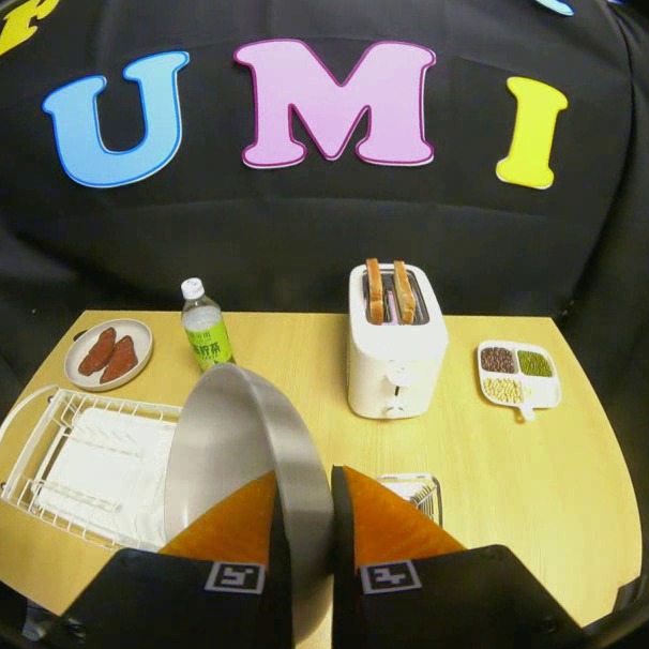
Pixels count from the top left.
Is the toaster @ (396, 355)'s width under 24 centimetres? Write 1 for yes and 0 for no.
1
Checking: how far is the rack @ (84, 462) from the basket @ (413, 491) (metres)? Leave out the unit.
0.460
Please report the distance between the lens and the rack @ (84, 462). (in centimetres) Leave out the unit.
40.4
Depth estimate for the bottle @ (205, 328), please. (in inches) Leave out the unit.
17.8
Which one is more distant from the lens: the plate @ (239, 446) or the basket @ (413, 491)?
basket
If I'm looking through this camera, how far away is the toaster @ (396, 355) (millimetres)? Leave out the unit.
391
